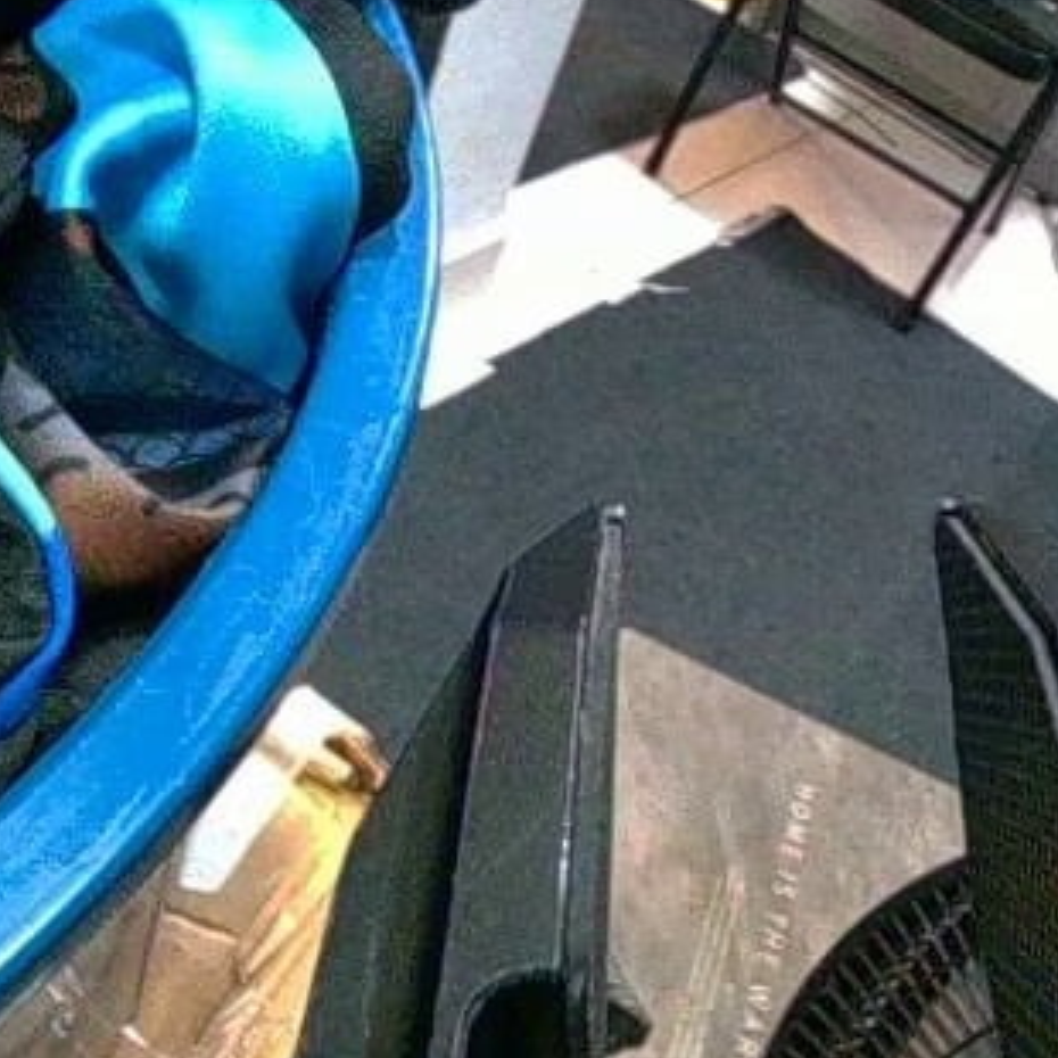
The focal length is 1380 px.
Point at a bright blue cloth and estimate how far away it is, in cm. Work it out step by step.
Position in the image: (206, 151)
Edge pixels: (61, 7), (333, 271)
Apparent size = √((333 - 61)² + (271 - 7)²) = 379 px
True size ≈ 4.5 cm
Depth = focal length × true size / apparent size = 1380 × 4.5 / 379 = 16.4 cm
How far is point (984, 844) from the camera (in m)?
0.09
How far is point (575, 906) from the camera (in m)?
0.07
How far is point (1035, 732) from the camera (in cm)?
8.3
